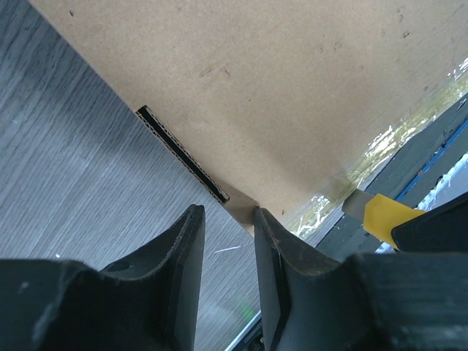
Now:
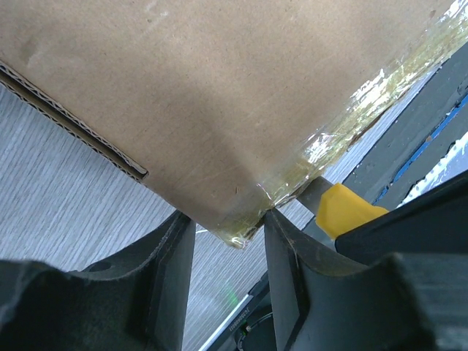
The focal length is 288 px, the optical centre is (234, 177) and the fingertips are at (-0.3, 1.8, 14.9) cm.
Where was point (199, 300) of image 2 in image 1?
[222, 311]
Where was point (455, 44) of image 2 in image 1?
[443, 108]
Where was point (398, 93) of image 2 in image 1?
[402, 142]
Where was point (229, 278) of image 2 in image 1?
[249, 292]
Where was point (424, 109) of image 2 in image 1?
[416, 148]
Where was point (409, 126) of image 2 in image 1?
[404, 163]
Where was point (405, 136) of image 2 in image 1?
[401, 170]
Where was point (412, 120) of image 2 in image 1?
[407, 157]
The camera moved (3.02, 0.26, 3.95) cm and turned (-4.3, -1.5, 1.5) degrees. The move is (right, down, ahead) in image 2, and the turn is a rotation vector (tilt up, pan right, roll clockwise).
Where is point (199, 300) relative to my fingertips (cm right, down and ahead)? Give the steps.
In image 1: (222, 311)
Lens distortion: small
Without the rotation = (222, 311) rotated by (4.3, 1.5, -1.5) degrees = (233, 286)
Disparity in x = 233 - 199 = 34 px
Pixels from centre = 233 - 234 = -1 px
Depth = (focal length · move right - pixels from centre · move ahead) / disparity = (288 · 3.02 - (-1) · 3.95) / 34 = (869.76 - (-3.95)) / 34 = 873.71 / 34 = 25.7 cm
Right of the camera = (x - centre x) · depth / focal length = (199 - 234) · 25.7 / 288 = -3.1 cm
Down from the camera = (y - centre y) · depth / focal length = (300 - 177) · 25.7 / 288 = 11.0 cm
Offset = (right, down, depth) - fingertips = (-3.1, 11.0, 25.7) - (-0.3, 1.8, 14.9) = (-2.8, 9.2, 10.8) cm
If I closed now, would that point be between the fingertips? no
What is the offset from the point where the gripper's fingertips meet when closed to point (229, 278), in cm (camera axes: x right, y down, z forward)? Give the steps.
In image 1: (249, 292)
Lens distortion: small
Without the rotation = (249, 292) rotated by (4.3, 1.5, -1.5) degrees = (259, 267)
Disparity in x = 259 - 229 = 30 px
Pixels from centre = 259 - 234 = 25 px
Depth = (focal length · move right - pixels from centre · move ahead) / disparity = (288 · 3.02 - 25 · 3.95) / 30 = (869.76 - 98.75) / 30 = 771.01 / 30 = 25.7 cm
Right of the camera = (x - centre x) · depth / focal length = (229 - 234) · 25.7 / 288 = -0.4 cm
Down from the camera = (y - centre y) · depth / focal length = (278 - 177) · 25.7 / 288 = 9.0 cm
Offset = (right, down, depth) - fingertips = (-0.4, 9.0, 25.7) - (-0.3, 1.8, 14.9) = (-0.1, 7.2, 10.8) cm
If I closed now, would that point be between the fingertips? no
